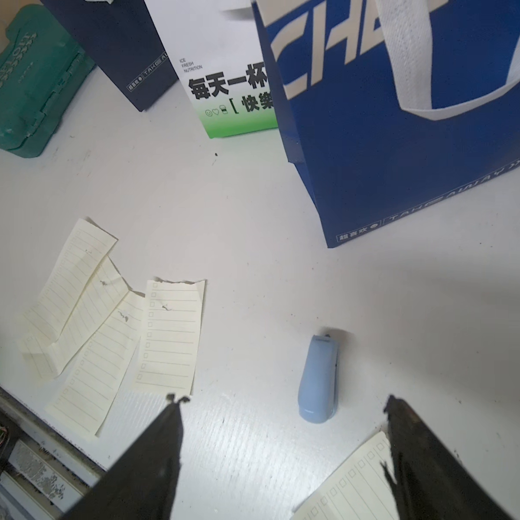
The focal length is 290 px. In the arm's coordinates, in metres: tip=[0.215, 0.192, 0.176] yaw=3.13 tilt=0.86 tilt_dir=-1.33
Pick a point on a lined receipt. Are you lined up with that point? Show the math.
Lined receipt: pixel (167, 352)
Going straight down, the gripper lands at: (333, 394)
Gap right in the picture: about -0.172 m
Gap up in the picture: about 0.032 m
Picture right, in the arm's axes = (cos(yaw), sin(yaw)) = (cos(3.13), sin(3.13)) = (-1.000, 0.012)
Picture up, in the arm's axes = (-sin(yaw), cos(yaw)) = (-0.012, -1.000)
Move = gap right * picture right + gap up * picture up = -0.172 * (-1.000, 0.012) + 0.032 * (-0.012, -1.000) = (0.172, -0.034) m
New position = tip + move = (0.215, 0.192) + (0.172, -0.034) = (0.387, 0.158) m
Length of the move = sqrt(0.172^2 + (-0.034)^2) = 0.175 m
Lined up (within 0.02 m)? 0.175 >= 0.02, so no
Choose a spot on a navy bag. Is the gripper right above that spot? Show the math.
Navy bag: pixel (398, 131)
Going straight down, the gripper lands at: (333, 394)
Gap right in the picture: about 0.059 m
Gap up in the picture: about 0.149 m
Picture right, in the arm's axes = (cos(yaw), sin(yaw)) = (cos(3.13), sin(3.13)) = (-1.000, 0.012)
Picture up, in the arm's axes = (-sin(yaw), cos(yaw)) = (-0.012, -1.000)
Move = gap right * picture right + gap up * picture up = 0.059 * (-1.000, 0.012) + 0.149 * (-0.012, -1.000) = (-0.061, -0.148) m
New position = tip + move = (0.215, 0.192) + (-0.061, -0.148) = (0.154, 0.044) m
Length of the move = sqrt((-0.061)^2 + (-0.148)^2) = 0.160 m
Lined up (within 0.02 m)? 0.160 >= 0.02, so no
